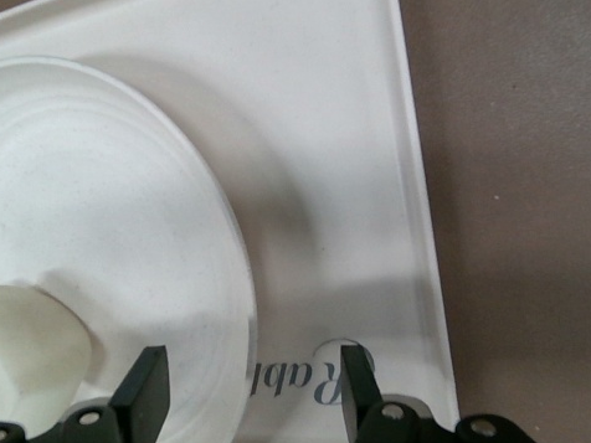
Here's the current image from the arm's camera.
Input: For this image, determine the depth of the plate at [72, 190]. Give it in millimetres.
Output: Approximately 223 mm.
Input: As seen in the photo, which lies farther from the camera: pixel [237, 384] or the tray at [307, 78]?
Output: Looks like pixel [237, 384].
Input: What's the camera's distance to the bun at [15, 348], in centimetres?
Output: 19.5 cm or so.
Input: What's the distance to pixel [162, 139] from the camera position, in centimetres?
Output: 20.3 cm from the camera.
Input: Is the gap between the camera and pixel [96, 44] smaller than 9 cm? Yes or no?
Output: No
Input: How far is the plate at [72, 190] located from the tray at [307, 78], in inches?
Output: Close to 4.9 in.
